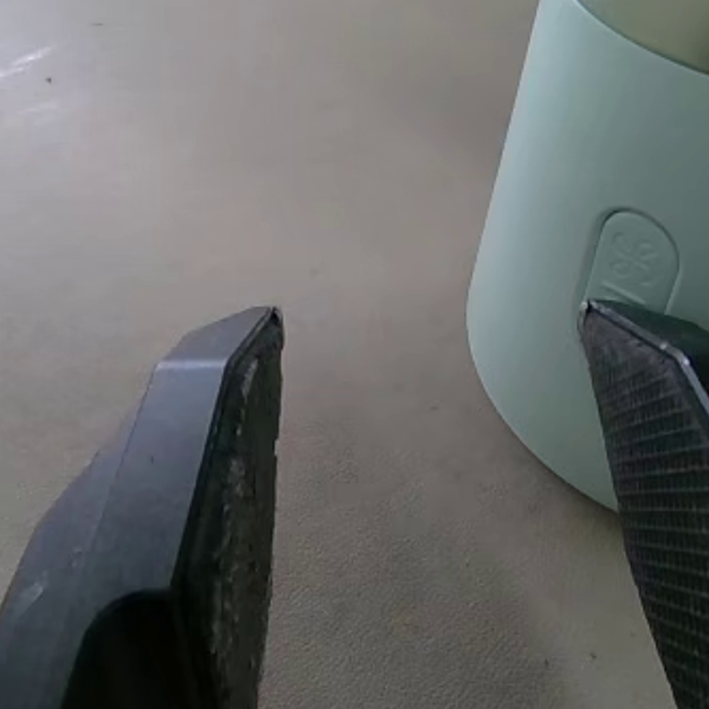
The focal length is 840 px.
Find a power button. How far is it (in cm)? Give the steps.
Pixel: (635, 260)
Edges: (597, 253), (679, 269)
Span in the image = sqrt((679 - 597)**2 + (269 - 253)**2) = 84 px
Physical span ~ 1.0 cm
Depth = focal length * physical span / span in the image = 840 * 1.0 / 84 = 10.0 cm
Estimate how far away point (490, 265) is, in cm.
13.1
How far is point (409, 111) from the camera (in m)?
0.20
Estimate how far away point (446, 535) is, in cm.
11.3
